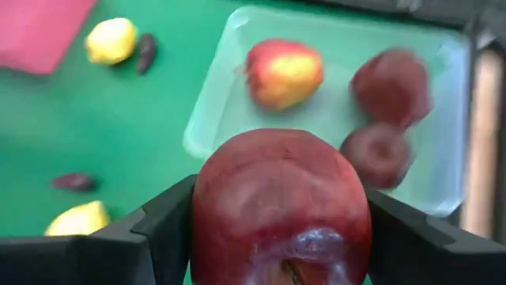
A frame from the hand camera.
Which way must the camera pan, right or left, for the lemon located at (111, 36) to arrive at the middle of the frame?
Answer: left
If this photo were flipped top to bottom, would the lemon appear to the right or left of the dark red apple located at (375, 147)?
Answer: left
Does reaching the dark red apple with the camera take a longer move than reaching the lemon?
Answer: no
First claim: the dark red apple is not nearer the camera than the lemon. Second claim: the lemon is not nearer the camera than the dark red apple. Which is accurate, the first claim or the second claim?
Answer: the second claim
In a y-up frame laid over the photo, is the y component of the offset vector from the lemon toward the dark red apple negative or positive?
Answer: negative
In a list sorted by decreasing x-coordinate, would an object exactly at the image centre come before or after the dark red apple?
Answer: after
